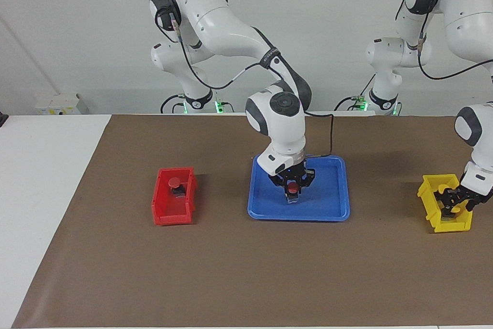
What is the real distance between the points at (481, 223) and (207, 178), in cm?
93.9
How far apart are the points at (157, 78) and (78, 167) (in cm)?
91.0
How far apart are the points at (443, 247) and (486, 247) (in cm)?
13.9
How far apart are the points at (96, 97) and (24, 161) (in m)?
0.960
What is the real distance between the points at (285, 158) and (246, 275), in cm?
37.5
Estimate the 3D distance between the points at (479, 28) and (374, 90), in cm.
60.6
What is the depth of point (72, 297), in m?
0.818
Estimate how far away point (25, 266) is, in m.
0.862
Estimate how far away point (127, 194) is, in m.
1.011
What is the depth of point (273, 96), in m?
0.666
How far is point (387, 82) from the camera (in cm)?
121.8
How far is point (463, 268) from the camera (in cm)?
88.0
